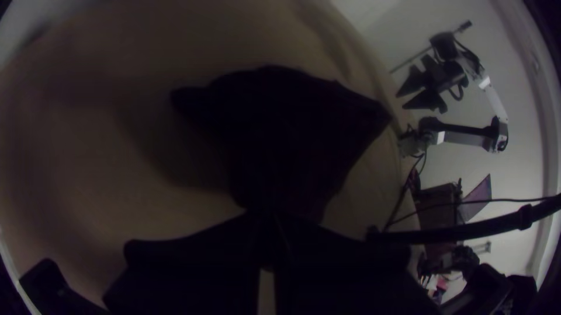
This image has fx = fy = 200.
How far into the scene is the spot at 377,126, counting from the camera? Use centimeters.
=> around 48 cm
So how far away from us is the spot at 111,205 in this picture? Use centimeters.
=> around 19 cm
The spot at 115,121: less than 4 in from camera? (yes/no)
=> no
